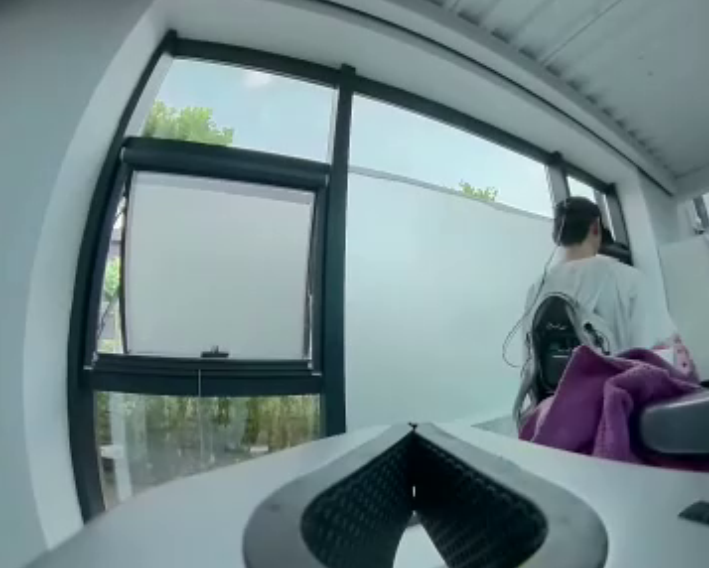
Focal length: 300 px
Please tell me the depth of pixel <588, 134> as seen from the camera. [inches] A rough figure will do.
Depth: 64 in.
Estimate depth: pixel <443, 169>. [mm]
1553 mm or so.
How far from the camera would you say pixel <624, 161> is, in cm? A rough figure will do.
Depth: 180 cm.
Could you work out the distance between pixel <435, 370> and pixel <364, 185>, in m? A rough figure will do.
Just about 0.93 m.
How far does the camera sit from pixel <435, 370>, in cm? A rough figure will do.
Roughly 133 cm from the viewpoint.
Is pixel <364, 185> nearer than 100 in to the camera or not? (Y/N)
Y
